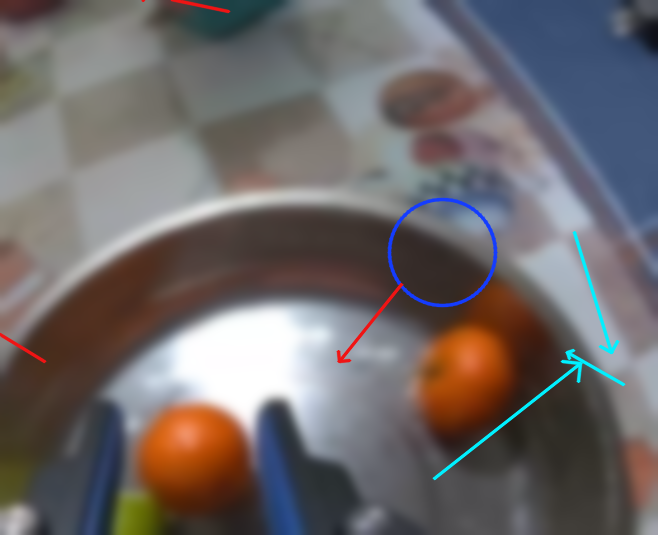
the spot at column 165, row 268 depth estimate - 20.5 cm.
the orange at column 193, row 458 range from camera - 11.9 cm.
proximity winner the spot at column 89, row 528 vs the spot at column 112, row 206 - The spot at column 89, row 528.
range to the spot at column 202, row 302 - 21.5 cm.
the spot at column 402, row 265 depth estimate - 20.8 cm.
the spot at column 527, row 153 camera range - 25.3 cm.
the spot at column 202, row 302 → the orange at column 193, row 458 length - 10.2 cm.
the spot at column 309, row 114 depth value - 26.6 cm.
